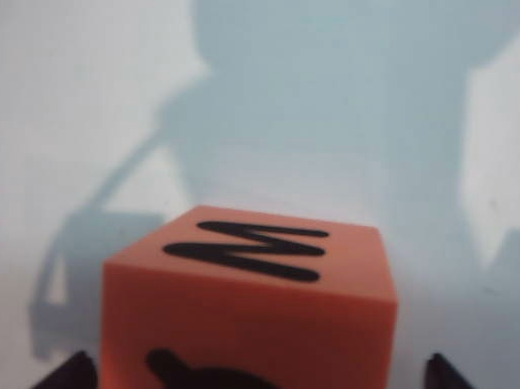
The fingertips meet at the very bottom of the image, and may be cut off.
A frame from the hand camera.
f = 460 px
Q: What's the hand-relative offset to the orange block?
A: left by 0.1 cm / up by 1.9 cm / back by 0.4 cm
